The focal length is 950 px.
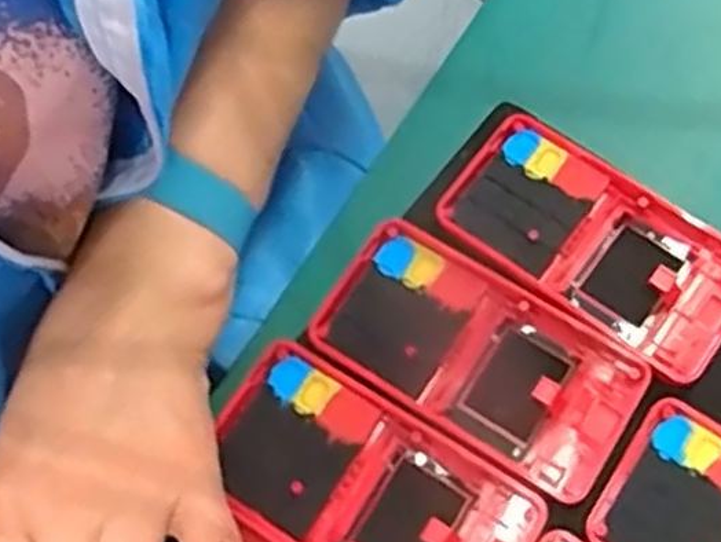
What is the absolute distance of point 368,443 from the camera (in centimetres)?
36.1

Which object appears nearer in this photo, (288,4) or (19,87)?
(19,87)

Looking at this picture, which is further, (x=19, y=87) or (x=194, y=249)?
(x=194, y=249)

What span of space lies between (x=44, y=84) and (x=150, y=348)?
0.11 meters

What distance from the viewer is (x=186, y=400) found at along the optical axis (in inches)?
13.71

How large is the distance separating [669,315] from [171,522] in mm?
201

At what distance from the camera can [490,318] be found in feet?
1.24

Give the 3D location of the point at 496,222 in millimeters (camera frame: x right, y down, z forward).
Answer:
(56, -20, 384)

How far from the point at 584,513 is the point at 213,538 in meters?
0.13

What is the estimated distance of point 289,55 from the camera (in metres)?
0.39

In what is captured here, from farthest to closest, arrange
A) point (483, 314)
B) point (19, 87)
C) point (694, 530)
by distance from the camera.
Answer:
point (483, 314), point (694, 530), point (19, 87)

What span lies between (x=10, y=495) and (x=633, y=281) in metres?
0.24

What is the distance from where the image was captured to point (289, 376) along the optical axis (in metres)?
0.37

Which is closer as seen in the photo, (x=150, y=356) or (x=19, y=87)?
(x=19, y=87)

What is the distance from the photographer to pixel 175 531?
331 mm

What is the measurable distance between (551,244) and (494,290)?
30mm

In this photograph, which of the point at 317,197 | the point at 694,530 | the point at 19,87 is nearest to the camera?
the point at 19,87

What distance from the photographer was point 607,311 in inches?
14.73

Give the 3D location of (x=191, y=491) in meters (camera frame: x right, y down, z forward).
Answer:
(-0.056, 0.074, 0.333)

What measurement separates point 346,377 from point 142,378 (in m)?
0.07

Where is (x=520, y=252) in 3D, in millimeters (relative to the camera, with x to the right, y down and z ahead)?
(65, -8, 379)

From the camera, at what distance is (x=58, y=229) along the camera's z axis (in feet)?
1.15

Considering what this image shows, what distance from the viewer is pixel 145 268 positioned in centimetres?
35.8
